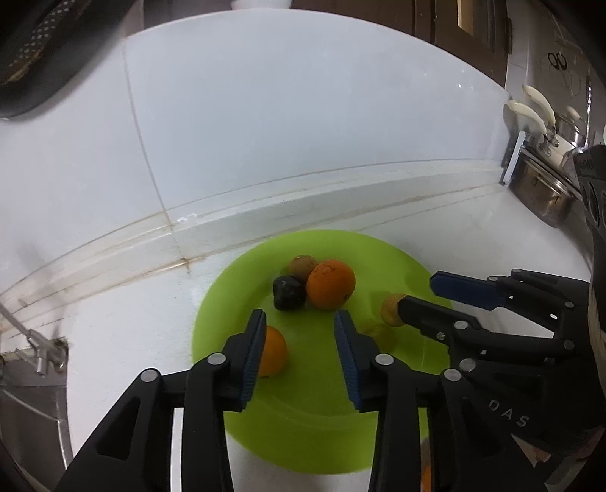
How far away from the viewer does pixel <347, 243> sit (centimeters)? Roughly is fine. 23 centimeters.
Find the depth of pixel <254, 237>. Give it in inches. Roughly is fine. 10 inches.
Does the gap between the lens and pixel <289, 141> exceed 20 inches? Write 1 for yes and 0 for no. 0
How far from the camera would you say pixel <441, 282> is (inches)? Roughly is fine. 6 inches.
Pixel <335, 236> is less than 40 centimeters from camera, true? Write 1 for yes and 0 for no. 1
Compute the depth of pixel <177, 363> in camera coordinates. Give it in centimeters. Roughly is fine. 16 centimeters.
